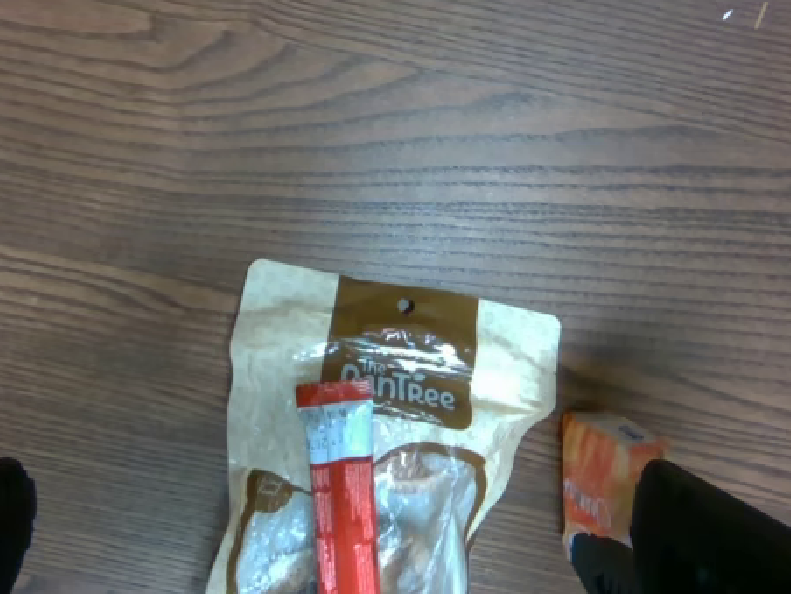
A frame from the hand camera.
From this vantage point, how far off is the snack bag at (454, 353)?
About 26.5 cm.
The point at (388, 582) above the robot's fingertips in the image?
No.
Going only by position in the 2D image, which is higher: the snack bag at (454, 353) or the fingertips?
The snack bag at (454, 353).
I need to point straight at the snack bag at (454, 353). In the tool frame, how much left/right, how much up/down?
Right by 6.0 cm, down by 7.1 cm.
